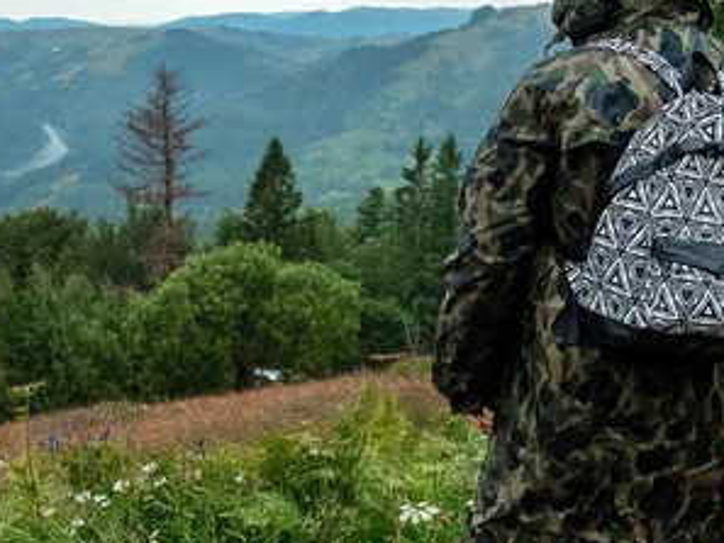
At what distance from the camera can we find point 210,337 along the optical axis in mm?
45695

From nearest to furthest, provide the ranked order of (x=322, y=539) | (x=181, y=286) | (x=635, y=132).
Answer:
(x=635, y=132)
(x=322, y=539)
(x=181, y=286)

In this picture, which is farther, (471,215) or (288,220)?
(288,220)

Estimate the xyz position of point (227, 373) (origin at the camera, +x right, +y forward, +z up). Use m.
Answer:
(-5.47, 45.60, -4.15)

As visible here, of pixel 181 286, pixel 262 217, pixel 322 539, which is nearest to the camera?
pixel 322 539

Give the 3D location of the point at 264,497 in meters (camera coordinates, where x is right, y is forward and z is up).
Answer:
(-0.42, 4.85, -0.97)

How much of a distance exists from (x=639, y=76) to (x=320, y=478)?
3.01 metres

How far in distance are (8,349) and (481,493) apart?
174 feet

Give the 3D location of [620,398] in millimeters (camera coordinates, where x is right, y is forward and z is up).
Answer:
(618, 2736, -303)

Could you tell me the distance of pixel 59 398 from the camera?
49.1m

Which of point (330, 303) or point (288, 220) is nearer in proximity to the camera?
point (330, 303)

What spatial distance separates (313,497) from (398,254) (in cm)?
7068

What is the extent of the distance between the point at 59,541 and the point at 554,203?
2913 mm

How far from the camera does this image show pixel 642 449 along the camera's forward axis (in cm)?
278

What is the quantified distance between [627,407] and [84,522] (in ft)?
9.26

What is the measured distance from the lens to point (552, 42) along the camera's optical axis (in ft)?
9.55

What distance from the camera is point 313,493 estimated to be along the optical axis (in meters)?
5.21

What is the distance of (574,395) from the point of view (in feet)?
8.97

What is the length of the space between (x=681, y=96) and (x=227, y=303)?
4362 centimetres

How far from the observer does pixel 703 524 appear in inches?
116

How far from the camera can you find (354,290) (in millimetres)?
50267

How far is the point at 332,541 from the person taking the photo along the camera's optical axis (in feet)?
15.8

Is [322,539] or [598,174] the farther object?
[322,539]
